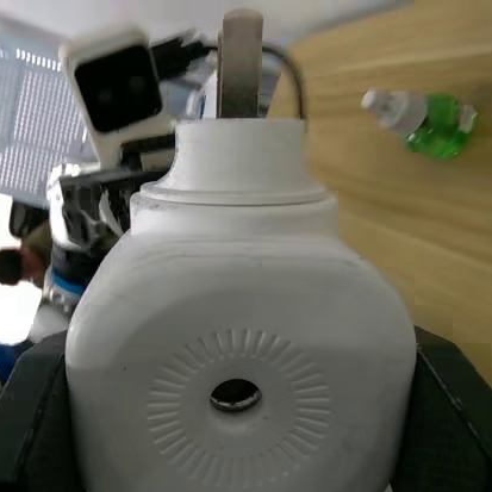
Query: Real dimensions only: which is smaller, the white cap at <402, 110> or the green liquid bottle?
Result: white cap
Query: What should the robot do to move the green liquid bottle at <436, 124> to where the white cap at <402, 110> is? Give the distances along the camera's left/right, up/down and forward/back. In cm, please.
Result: 2.9 to the left, 0.6 up, 0.9 back
